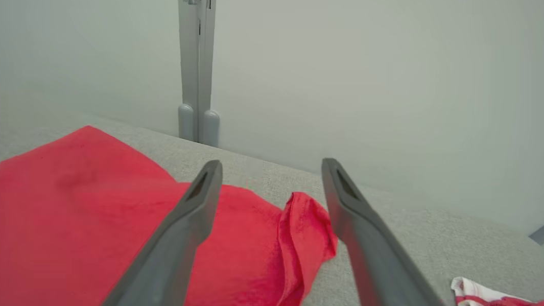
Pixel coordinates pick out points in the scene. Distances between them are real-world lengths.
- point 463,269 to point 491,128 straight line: 39 centimetres
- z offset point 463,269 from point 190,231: 19 centimetres
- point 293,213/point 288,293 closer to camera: point 288,293
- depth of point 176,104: 62 centimetres
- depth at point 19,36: 58 centimetres
